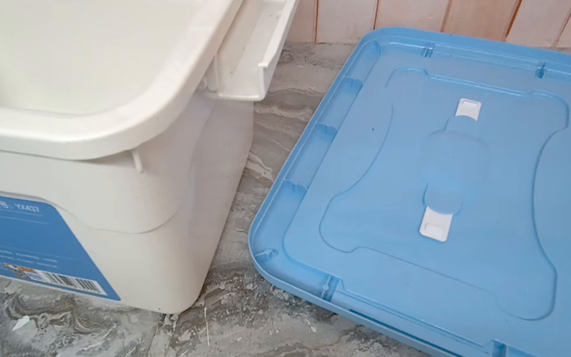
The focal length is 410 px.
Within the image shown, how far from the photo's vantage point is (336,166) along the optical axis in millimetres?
356

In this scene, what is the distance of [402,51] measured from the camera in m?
0.473

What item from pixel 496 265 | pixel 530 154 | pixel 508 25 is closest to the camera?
pixel 496 265

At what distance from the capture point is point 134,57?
1.188 ft

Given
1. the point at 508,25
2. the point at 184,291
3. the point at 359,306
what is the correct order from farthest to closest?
the point at 508,25
the point at 359,306
the point at 184,291

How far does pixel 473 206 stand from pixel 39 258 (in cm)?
31.0

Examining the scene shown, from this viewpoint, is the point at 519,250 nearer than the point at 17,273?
No

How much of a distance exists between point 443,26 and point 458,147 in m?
0.174

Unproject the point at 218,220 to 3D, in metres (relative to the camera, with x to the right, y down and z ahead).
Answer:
(-0.050, 0.029, 0.286)

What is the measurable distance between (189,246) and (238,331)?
2.86 inches

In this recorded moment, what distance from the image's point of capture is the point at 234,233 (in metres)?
0.317

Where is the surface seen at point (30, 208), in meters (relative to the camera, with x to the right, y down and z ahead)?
(-0.127, 0.014, 0.188)

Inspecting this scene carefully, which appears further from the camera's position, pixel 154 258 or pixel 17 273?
pixel 17 273

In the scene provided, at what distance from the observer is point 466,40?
46.2 cm

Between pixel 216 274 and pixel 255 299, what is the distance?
0.117ft

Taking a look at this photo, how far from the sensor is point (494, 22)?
480mm

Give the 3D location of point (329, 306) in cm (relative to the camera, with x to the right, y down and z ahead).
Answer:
(2.6, 7.9, 26.0)

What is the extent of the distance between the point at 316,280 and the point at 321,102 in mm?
178

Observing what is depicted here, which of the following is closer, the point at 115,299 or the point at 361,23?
the point at 115,299

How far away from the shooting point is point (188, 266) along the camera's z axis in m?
0.235

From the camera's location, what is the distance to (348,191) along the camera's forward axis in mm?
339

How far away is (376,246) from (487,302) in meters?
0.077

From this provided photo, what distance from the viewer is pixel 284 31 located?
200mm
